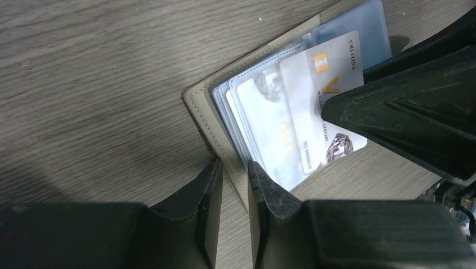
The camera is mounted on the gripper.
- How far am I from the pale VIP credit card located at column 321, row 72, measured at the fingertips in cm?
- 8.1 centimetres.
